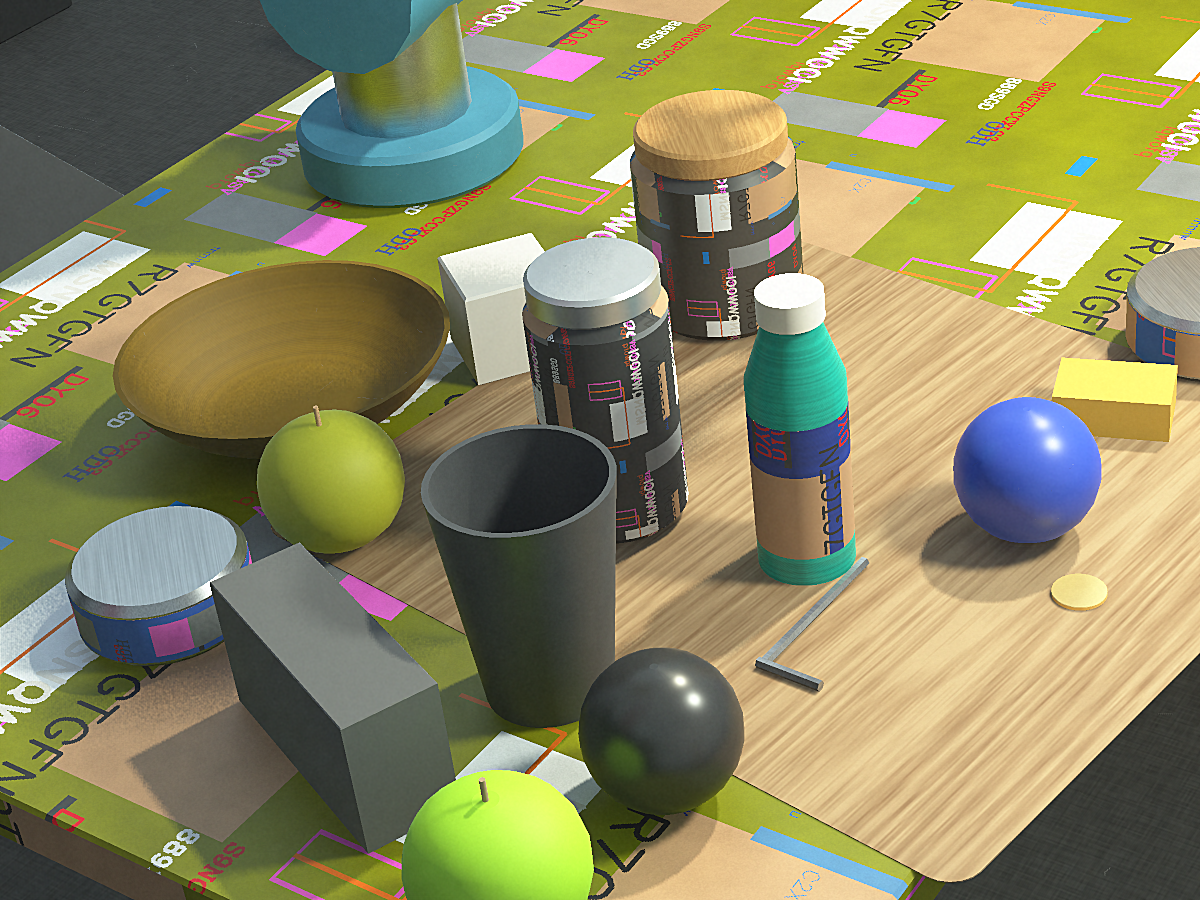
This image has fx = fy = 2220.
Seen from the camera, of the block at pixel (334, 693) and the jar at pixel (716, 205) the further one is the jar.
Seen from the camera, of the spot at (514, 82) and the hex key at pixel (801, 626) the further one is the spot at (514, 82).
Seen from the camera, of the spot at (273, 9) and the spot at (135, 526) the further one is the spot at (273, 9).
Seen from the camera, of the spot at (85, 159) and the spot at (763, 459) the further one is the spot at (85, 159).
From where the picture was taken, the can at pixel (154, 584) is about 1012 mm away.
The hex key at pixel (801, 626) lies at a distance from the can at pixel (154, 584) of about 294 mm.
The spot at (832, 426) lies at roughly 973 mm from the camera.
